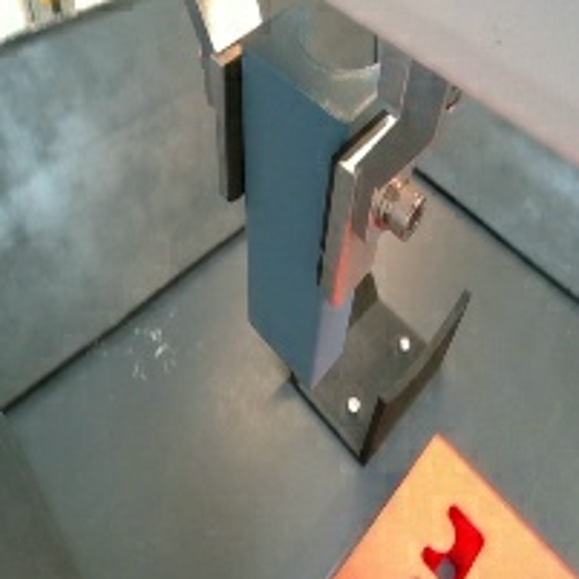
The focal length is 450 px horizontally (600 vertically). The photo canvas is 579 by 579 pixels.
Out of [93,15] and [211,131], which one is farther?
[211,131]

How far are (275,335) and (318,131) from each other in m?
0.085

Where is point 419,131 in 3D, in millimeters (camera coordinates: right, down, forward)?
(29, -27, 105)

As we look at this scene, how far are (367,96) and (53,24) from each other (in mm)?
401

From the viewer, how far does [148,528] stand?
0.328 meters

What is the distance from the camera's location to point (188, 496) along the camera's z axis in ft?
1.129

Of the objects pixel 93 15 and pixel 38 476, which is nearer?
pixel 38 476

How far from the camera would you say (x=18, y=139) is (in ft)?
1.239

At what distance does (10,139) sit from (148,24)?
0.530 ft

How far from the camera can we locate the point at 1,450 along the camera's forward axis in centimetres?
32.6

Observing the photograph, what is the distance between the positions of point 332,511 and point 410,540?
7.3 cm

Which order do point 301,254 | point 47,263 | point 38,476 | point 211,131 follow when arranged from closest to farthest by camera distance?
point 301,254 < point 38,476 < point 47,263 < point 211,131

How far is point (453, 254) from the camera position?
1.699 feet

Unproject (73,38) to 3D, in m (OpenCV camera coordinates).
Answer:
(-0.200, -0.174, 0.409)

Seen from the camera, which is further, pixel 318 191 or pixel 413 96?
pixel 318 191

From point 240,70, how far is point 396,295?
1.230 feet

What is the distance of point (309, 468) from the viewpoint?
367 mm

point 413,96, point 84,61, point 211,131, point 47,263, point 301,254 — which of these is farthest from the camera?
point 211,131

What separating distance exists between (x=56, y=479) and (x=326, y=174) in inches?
12.62

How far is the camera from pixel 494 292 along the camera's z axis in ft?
1.622

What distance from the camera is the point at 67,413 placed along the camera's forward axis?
37.0cm

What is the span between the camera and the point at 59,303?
38.5 cm

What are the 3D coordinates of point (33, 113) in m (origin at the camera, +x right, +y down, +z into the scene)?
(-0.225, -0.116, 0.386)
